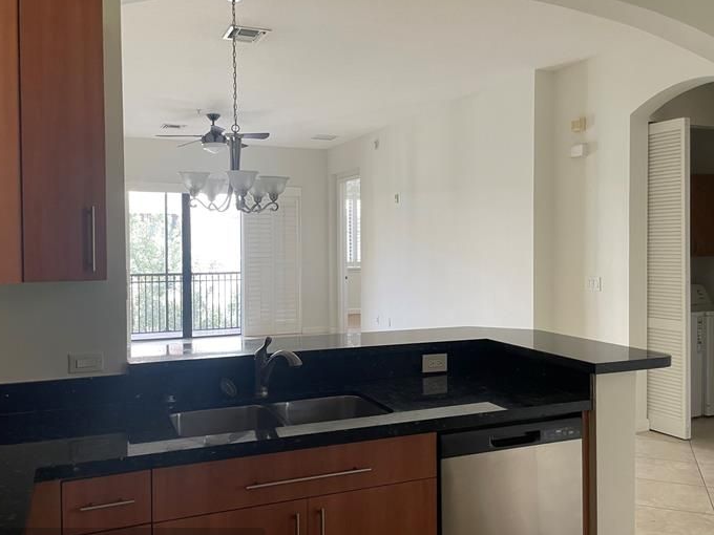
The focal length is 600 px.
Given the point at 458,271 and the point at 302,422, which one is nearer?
the point at 302,422

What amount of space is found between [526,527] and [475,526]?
22cm

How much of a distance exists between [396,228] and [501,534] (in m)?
5.24

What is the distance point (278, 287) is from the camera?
348 inches

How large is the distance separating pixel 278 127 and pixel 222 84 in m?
2.07

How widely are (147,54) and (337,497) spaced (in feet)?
12.3

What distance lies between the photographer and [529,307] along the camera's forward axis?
497 centimetres

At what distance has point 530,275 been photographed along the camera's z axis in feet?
16.2

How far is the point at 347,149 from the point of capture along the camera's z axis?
330 inches

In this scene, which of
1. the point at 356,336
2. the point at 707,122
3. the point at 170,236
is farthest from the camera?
the point at 170,236

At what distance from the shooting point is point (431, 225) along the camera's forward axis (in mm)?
6358

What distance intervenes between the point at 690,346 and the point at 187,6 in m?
4.22

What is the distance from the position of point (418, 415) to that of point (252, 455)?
0.57 m

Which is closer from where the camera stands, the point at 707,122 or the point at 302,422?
the point at 302,422

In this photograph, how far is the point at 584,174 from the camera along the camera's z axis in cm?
474

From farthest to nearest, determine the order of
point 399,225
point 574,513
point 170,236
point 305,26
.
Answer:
point 170,236, point 399,225, point 305,26, point 574,513

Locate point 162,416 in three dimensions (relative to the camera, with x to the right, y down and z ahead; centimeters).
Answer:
(-64, 49, 197)

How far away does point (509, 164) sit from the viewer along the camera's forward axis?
5148mm

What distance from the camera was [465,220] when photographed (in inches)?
227

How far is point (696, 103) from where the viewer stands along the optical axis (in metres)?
4.74

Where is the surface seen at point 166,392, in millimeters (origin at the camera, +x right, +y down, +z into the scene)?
(-684, 450, 2137)

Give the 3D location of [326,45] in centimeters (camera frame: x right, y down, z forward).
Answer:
(-22, -160, 425)
